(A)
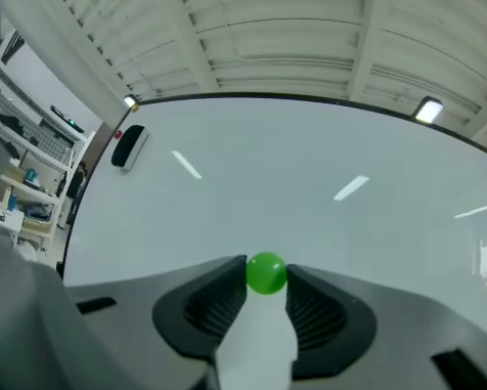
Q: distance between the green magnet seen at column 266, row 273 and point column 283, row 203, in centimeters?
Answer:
14.5 cm
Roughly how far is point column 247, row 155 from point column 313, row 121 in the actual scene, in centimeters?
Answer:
15.2 cm
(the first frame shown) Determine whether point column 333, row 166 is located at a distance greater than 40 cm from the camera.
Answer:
no
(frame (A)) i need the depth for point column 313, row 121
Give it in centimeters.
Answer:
26.8 cm
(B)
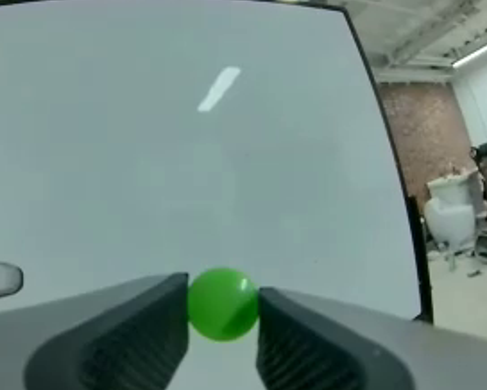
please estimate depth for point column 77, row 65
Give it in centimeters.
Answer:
42.8 cm
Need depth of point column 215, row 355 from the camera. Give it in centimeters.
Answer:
48.3 cm
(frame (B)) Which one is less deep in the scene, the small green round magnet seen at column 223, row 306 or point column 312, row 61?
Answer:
the small green round magnet seen at column 223, row 306
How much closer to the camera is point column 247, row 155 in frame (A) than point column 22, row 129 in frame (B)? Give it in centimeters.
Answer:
11.2 cm
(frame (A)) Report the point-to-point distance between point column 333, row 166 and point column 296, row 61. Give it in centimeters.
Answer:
154.6 cm
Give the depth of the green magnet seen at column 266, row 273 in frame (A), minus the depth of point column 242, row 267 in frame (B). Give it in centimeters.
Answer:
-41.5 cm
